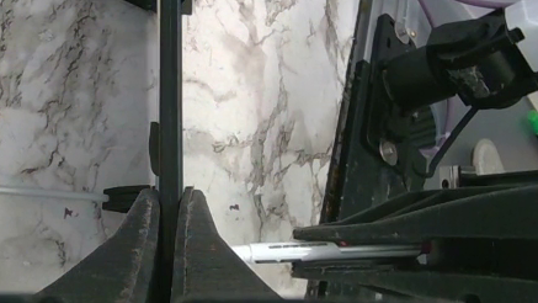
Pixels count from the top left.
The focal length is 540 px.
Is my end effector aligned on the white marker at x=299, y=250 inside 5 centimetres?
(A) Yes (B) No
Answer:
B
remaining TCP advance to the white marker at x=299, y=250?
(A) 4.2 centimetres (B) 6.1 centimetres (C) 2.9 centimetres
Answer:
A
